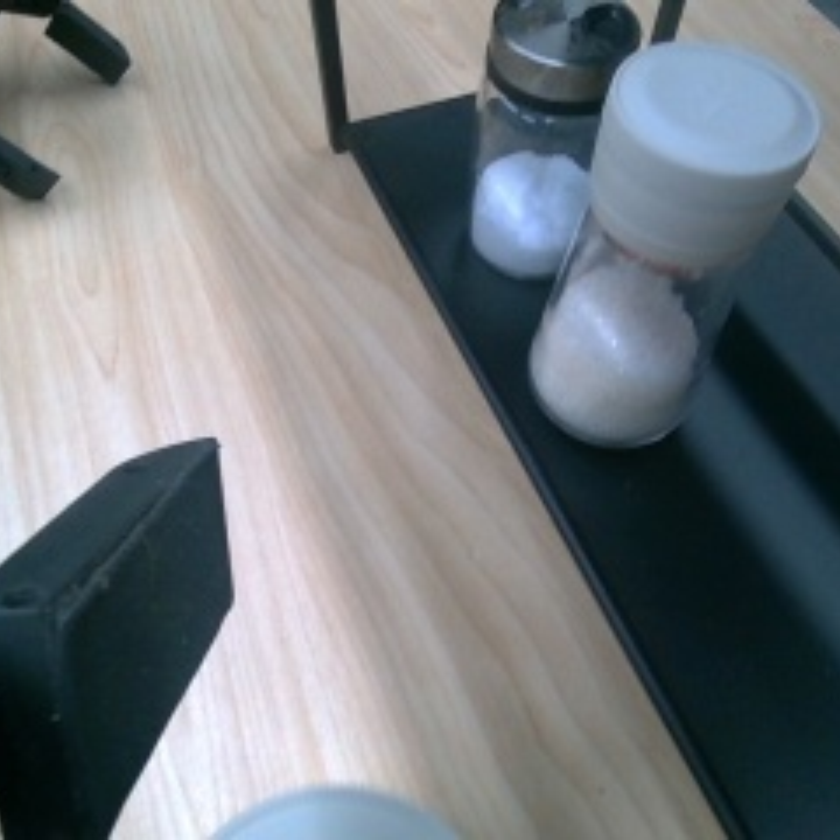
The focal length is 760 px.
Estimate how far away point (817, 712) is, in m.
0.246
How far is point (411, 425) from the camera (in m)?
0.305
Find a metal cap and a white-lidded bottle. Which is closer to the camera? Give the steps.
Metal cap: pixel (565, 43), depth ≈ 25.4 cm
White-lidded bottle: pixel (708, 138), depth ≈ 18.4 cm
Comparison: 18.4 < 25.4
Answer: white-lidded bottle
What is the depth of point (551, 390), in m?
0.279
